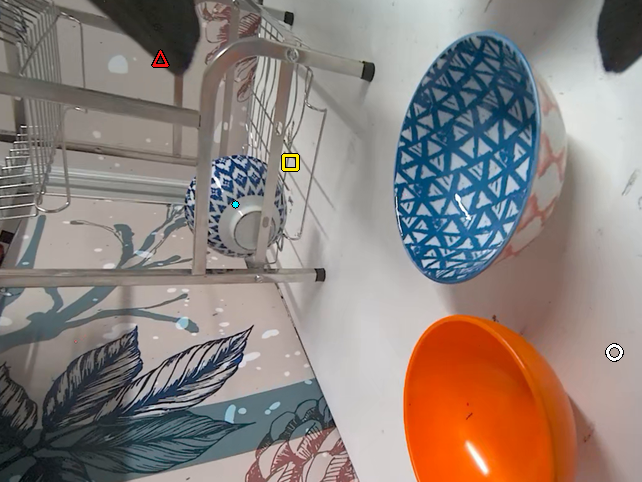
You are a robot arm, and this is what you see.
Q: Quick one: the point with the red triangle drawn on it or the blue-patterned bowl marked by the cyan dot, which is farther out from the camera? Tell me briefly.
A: The more distant is the blue-patterned bowl marked by the cyan dot.
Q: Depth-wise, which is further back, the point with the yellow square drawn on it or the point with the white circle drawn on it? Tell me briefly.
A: The point with the yellow square drawn on it, by depth.
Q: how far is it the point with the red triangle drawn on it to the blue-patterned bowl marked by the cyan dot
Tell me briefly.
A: I get 37.9 cm.
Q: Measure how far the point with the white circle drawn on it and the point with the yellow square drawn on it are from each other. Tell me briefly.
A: It's about 56.1 cm.
